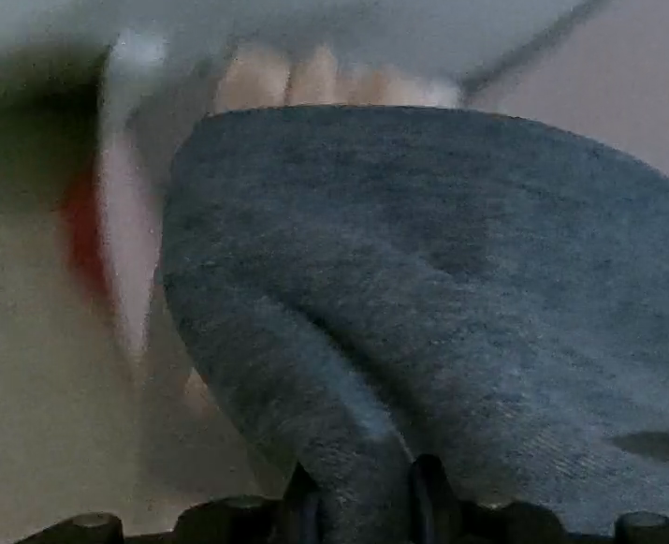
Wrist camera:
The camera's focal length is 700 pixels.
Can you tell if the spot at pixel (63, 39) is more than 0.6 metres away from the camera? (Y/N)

N

